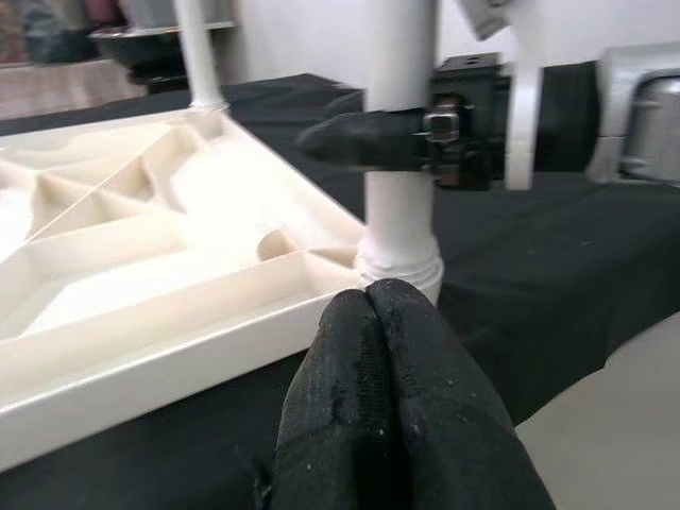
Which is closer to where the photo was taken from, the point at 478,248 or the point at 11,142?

point at 478,248

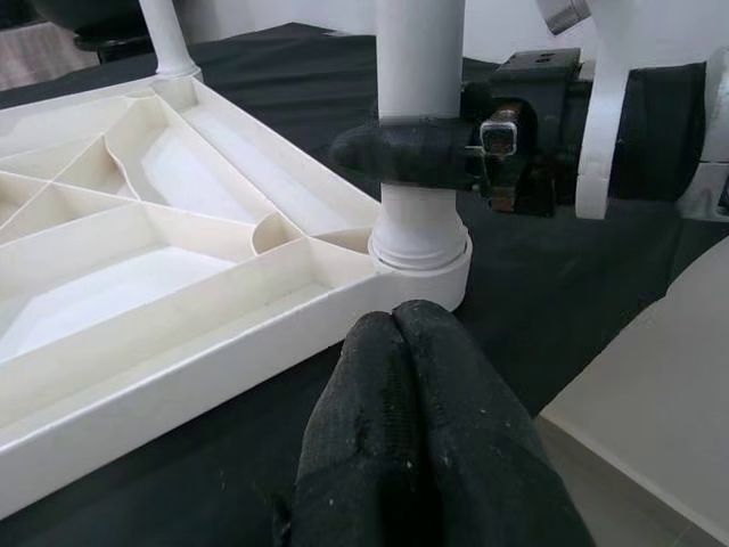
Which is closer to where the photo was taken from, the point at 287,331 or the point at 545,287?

point at 287,331

